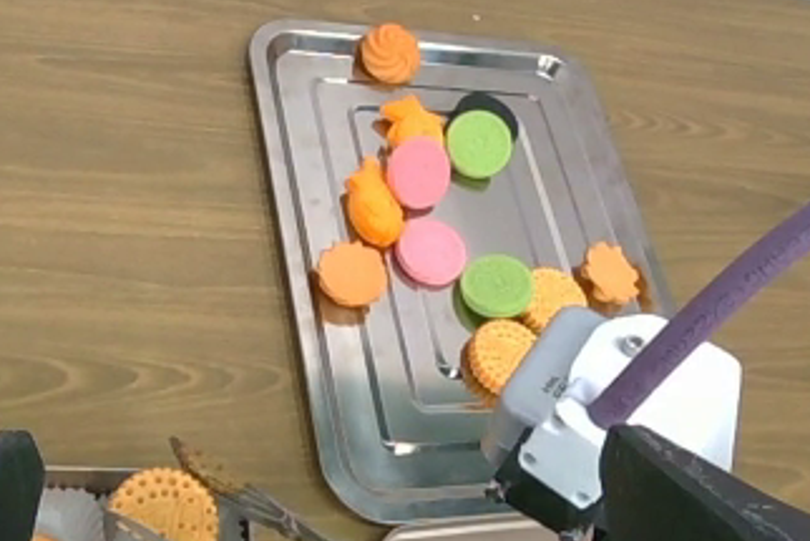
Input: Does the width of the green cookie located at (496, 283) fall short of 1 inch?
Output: No.
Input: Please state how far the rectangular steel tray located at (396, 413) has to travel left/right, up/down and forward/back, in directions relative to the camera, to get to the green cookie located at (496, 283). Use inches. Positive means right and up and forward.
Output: [+2.5, +2.9, +2.0]
